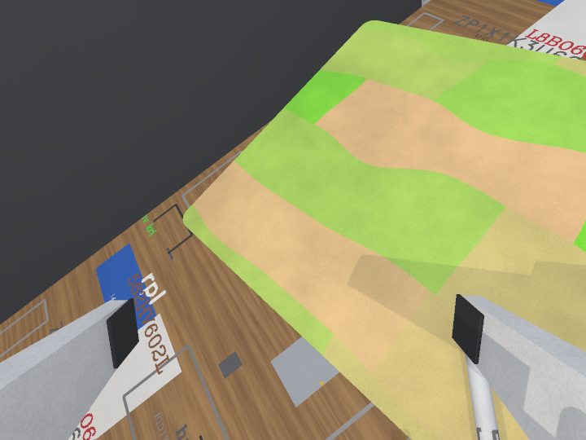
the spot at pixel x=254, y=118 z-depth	49.1 cm
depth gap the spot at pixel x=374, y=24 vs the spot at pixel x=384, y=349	12.7 cm
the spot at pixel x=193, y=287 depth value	22.6 cm
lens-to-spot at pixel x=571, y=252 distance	16.5 cm
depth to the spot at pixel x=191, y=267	23.5 cm
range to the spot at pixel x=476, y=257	17.8 cm
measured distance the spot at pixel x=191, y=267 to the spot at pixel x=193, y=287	1.6 cm
